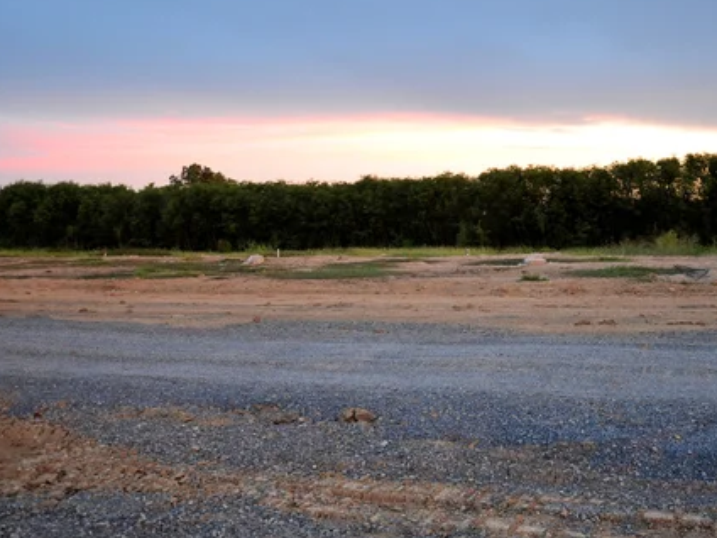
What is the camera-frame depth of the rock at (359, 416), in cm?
659.8
